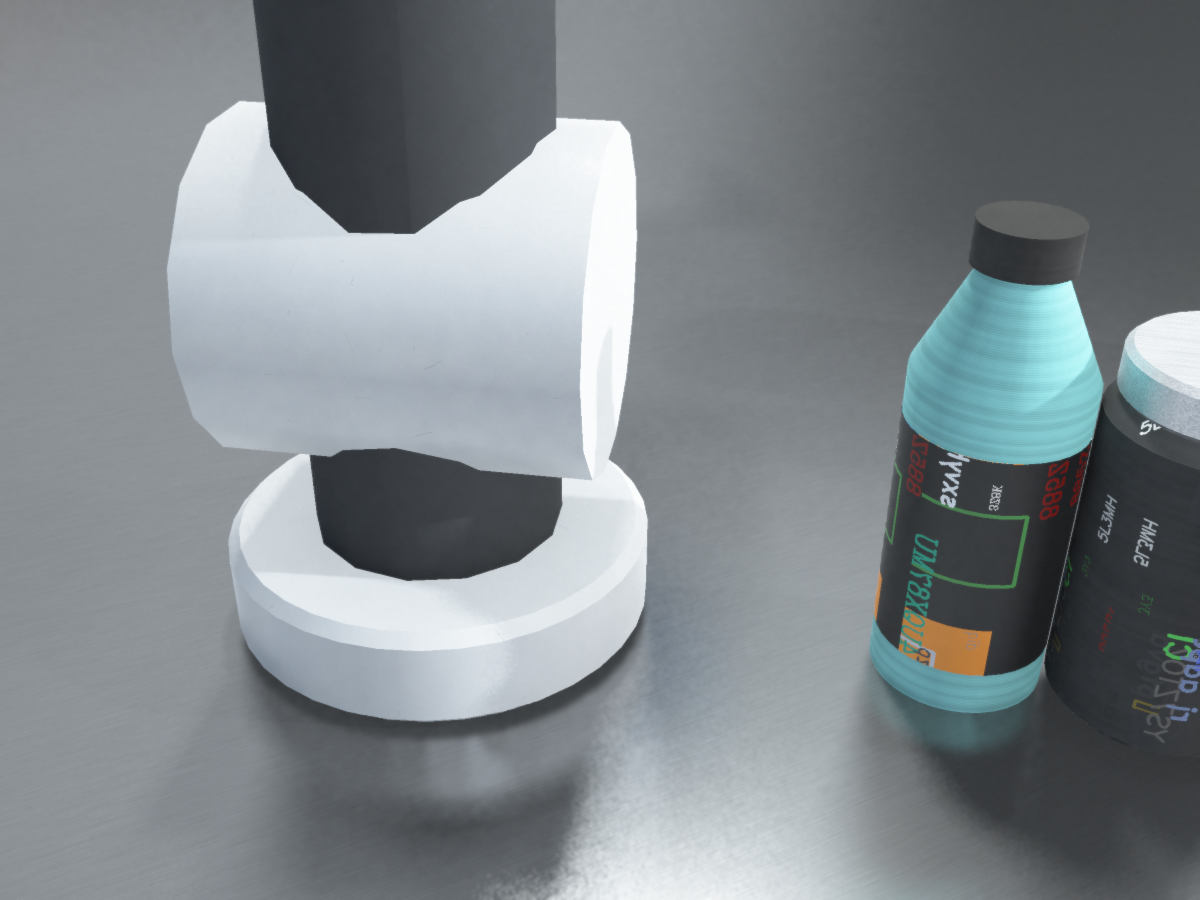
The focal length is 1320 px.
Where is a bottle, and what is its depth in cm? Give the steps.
Location: (989, 468)
Opposite edges: (935, 706), (1042, 203)
Size in the image = √((1042 - 935)² + (706 - 203)²) = 514 px
Real size ≈ 15.7 cm
Depth = focal length · real size / size in the image = 1320 · 15.7 / 514 = 40.3 cm
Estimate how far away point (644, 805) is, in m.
0.378
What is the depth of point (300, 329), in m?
0.361
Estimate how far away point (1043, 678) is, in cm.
42.7
